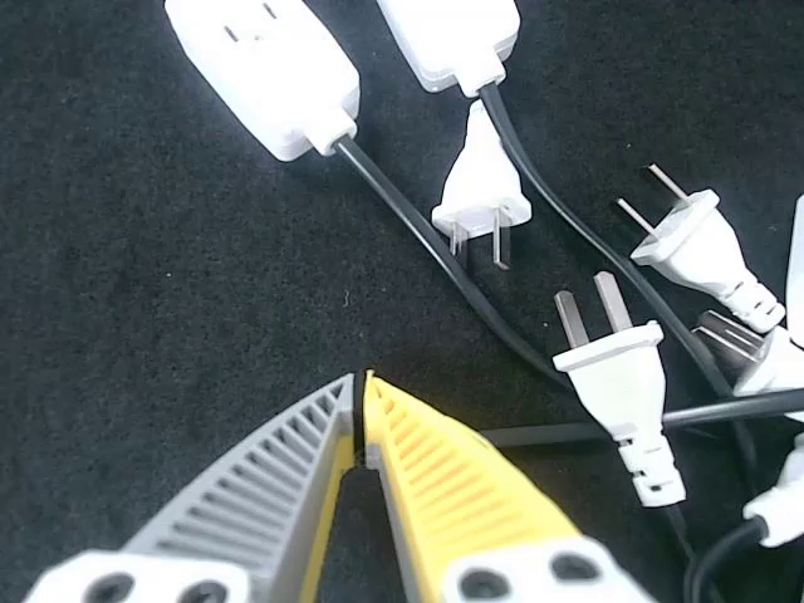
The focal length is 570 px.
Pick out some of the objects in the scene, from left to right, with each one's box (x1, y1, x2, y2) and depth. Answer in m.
- white power plug: [165, 0, 359, 161]; 0.143 m
- black power cord: [334, 136, 572, 391]; 0.144 m
- white power plug: [377, 0, 520, 97]; 0.149 m
- white power plug: [432, 100, 533, 269]; 0.144 m
- black power cord: [480, 83, 759, 495]; 0.150 m
- black power cord: [481, 389, 804, 448]; 0.133 m
- white power plug: [554, 273, 686, 508]; 0.128 m
- white power plug: [619, 166, 785, 333]; 0.145 m
- black power cord: [683, 516, 768, 603]; 0.139 m
- white power plug: [695, 310, 804, 397]; 0.139 m
- white power plug: [742, 433, 804, 548]; 0.134 m

